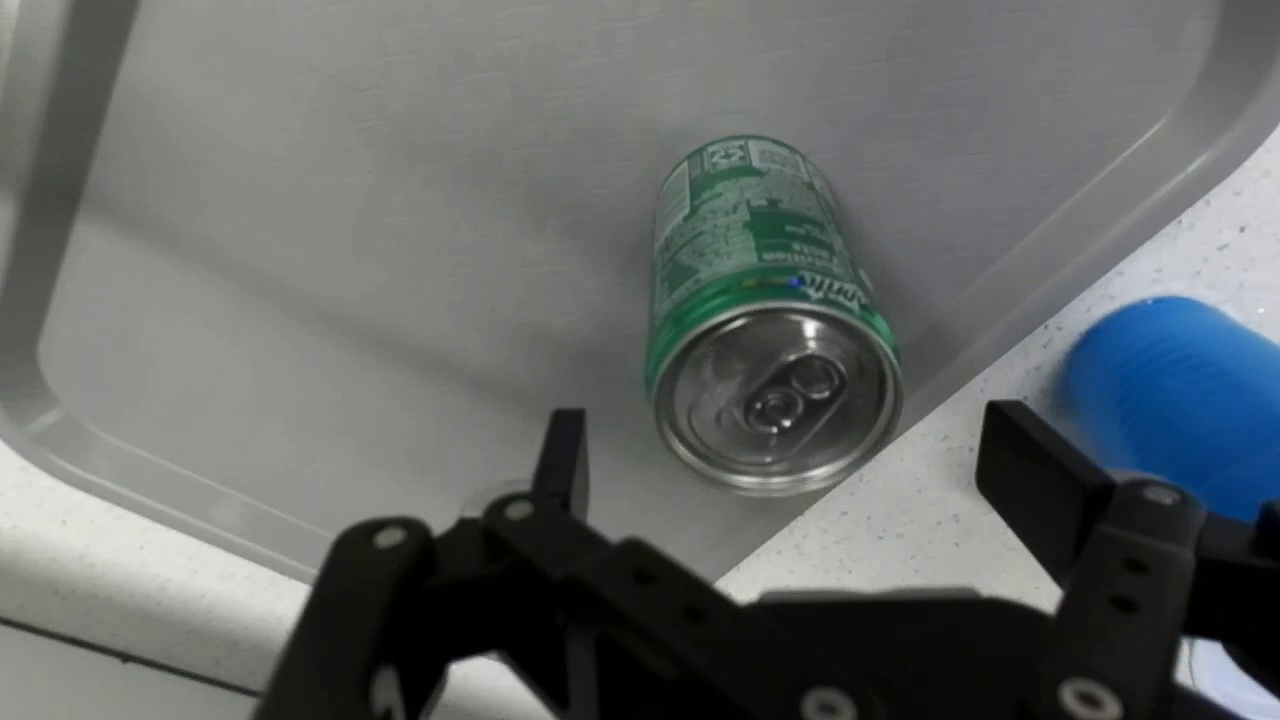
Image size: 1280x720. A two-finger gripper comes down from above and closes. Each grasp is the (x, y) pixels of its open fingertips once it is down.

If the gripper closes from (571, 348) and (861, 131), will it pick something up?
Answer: No

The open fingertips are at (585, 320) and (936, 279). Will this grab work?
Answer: Yes

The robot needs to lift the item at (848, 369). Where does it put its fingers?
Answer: [[610, 356], [919, 303]]

